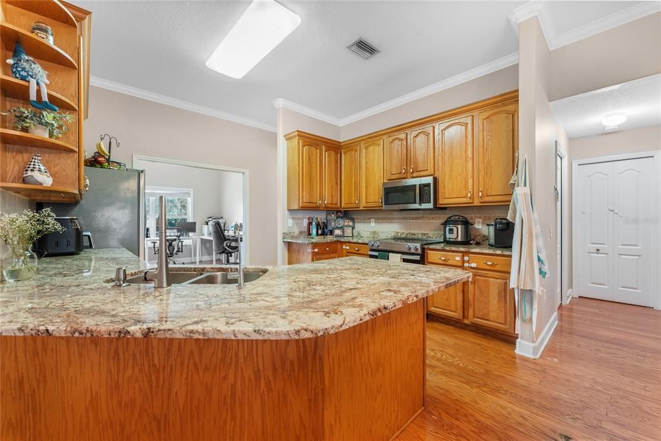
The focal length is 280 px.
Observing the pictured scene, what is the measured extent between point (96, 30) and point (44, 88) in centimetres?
152

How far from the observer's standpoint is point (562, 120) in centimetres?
352

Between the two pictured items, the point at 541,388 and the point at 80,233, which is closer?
the point at 541,388

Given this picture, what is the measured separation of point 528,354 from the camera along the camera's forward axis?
230cm

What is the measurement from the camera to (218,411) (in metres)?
0.95

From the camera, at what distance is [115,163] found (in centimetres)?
313

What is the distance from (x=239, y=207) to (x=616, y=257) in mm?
7695

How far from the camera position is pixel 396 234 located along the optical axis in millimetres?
4055

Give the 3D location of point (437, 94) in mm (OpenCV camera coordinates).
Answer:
(1354, -1599, 3555)

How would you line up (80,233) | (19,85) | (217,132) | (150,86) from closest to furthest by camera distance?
(19,85) < (80,233) < (150,86) < (217,132)

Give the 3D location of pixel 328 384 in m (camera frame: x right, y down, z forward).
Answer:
(-0.01, 0.58, 1.00)

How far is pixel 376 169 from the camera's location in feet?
13.3

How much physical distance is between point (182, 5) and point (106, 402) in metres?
2.62

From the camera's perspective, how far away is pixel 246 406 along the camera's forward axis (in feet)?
3.13

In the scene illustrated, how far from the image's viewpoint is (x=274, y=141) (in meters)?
5.03

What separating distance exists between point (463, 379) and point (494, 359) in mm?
494

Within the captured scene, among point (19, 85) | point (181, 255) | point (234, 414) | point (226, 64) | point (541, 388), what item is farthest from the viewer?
point (181, 255)

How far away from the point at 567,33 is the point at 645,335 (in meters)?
2.91

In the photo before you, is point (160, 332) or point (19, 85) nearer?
point (160, 332)

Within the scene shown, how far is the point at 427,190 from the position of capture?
11.2 ft

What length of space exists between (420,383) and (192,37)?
3279mm

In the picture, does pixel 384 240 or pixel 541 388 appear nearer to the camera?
pixel 541 388

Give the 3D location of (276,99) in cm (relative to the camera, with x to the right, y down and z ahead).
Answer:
(-75, -169, 391)
